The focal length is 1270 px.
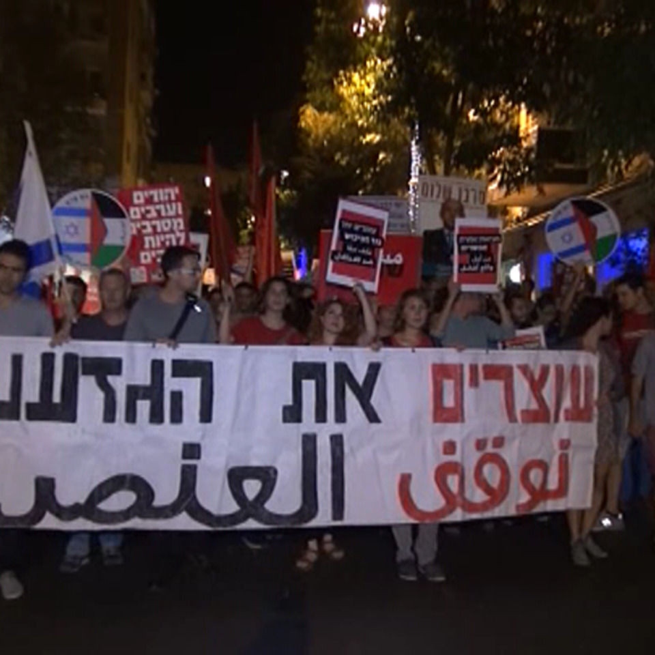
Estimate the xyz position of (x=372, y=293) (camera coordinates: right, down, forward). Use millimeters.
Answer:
(308, -229, 8586)

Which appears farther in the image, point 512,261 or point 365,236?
point 512,261

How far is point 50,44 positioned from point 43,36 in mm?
232

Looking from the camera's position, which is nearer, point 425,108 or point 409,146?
point 425,108

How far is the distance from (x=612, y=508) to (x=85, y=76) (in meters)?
29.1

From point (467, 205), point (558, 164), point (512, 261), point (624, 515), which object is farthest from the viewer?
point (512, 261)

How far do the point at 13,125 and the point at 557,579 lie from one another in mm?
19023

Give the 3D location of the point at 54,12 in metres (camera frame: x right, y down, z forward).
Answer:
(-6.65, -7.66, 30.83)

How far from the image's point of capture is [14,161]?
2366 cm

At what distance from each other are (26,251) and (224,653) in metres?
2.52

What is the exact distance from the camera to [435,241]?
1090cm

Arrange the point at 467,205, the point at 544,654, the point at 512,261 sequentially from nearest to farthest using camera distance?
the point at 544,654 < the point at 467,205 < the point at 512,261

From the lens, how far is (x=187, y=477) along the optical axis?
6.79 metres

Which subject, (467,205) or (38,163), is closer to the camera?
(38,163)

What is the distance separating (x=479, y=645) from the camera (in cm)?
605

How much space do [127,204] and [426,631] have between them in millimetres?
4860

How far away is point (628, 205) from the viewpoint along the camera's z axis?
18438 mm

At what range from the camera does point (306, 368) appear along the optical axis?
277 inches

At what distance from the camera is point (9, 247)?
6.86 m

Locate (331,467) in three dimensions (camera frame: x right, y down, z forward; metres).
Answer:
(0.02, 0.77, 6.95)

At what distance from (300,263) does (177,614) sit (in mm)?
23292

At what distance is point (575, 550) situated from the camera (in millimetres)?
7727

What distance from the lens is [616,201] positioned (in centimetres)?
1895
